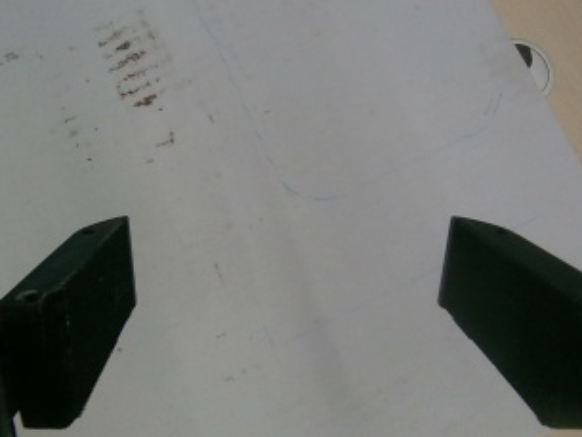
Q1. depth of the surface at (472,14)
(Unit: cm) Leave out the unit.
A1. 31.8

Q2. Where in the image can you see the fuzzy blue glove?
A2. Not found

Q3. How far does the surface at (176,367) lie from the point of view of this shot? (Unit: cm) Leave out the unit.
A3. 25.6

